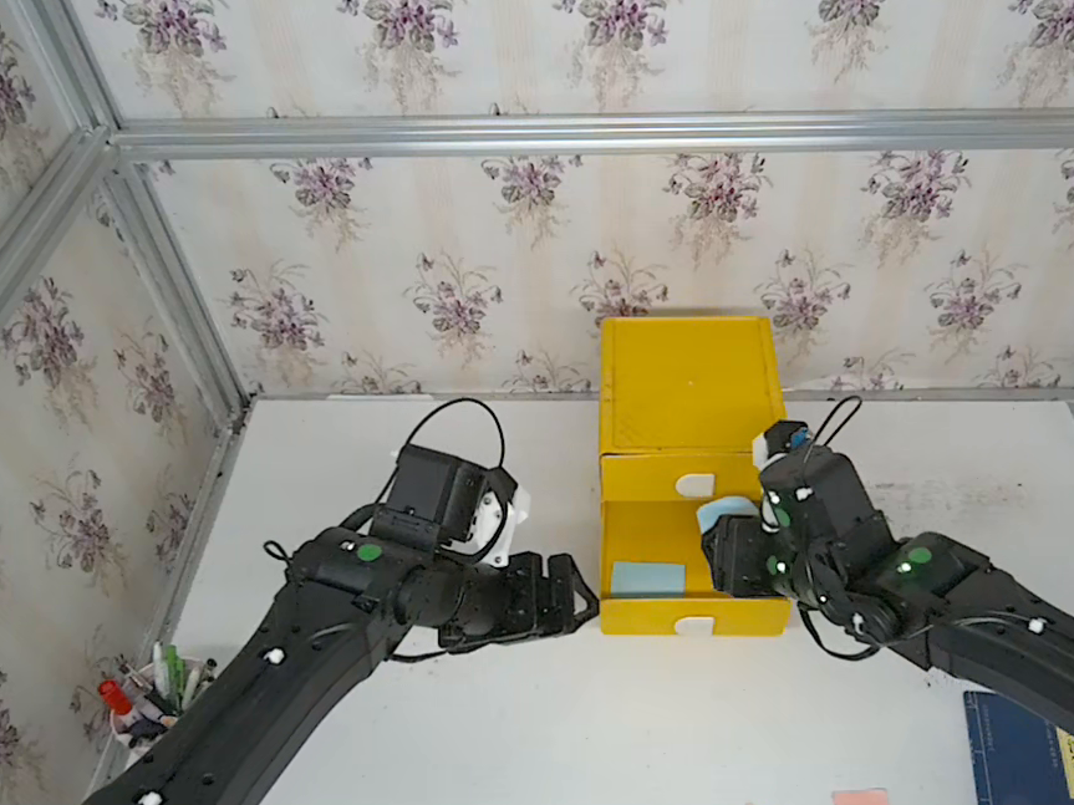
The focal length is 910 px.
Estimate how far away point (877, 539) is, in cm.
64.8
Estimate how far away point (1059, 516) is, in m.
1.124
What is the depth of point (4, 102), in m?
0.830
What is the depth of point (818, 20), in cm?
91.3
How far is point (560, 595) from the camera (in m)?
0.714
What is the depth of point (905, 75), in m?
0.955
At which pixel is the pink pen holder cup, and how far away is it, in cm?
(138, 699), 83.4 cm
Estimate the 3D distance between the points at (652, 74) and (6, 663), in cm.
84.6
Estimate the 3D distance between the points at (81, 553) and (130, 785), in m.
0.607
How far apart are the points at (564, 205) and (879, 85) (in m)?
0.369
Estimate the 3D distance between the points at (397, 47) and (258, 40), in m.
0.135
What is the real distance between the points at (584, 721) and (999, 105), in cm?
78.7
